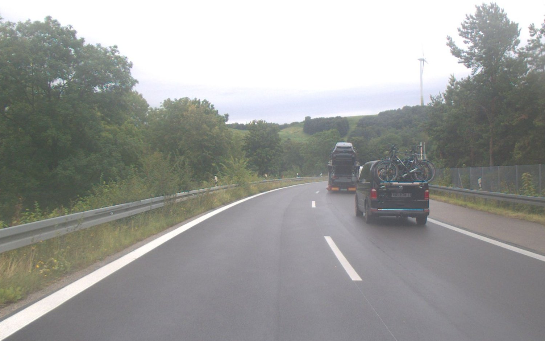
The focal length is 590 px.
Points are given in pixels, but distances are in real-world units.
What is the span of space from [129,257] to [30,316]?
158 inches

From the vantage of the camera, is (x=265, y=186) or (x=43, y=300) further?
(x=265, y=186)

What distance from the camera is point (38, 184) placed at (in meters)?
37.0

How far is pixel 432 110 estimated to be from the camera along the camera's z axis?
72.9 m

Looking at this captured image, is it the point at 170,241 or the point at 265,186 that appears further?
the point at 265,186

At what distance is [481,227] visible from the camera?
16.5 metres

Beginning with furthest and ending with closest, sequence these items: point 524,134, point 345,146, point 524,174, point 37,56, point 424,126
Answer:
point 424,126 > point 345,146 > point 37,56 > point 524,134 > point 524,174

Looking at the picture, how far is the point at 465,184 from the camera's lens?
3449 centimetres

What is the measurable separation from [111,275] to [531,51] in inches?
1302

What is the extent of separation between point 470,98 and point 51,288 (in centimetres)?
3681

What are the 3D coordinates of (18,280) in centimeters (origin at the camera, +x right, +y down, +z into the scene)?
(-319, 132, 742)

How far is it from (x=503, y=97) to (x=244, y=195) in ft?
65.5

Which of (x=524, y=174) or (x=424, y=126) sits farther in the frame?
(x=424, y=126)

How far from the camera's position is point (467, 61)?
130 feet

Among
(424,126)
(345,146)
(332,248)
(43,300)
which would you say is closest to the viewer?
(43,300)

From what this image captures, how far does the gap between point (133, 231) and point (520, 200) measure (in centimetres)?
1798

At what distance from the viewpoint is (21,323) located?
577cm

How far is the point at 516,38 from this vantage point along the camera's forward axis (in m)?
38.8

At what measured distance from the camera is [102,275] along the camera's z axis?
27.4 ft

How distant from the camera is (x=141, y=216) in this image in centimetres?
1457

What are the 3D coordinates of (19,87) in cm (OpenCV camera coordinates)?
(-1709, -535, 3993)

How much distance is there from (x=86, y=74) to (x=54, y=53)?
2960 millimetres

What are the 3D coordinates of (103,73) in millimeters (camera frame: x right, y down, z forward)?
(-10848, -5934, 37811)
